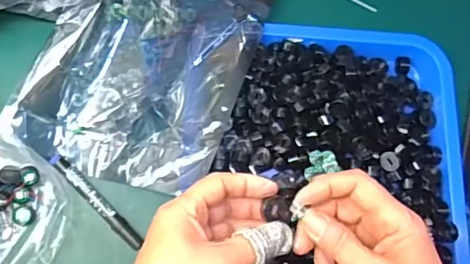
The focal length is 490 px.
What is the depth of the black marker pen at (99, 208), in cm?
52.2
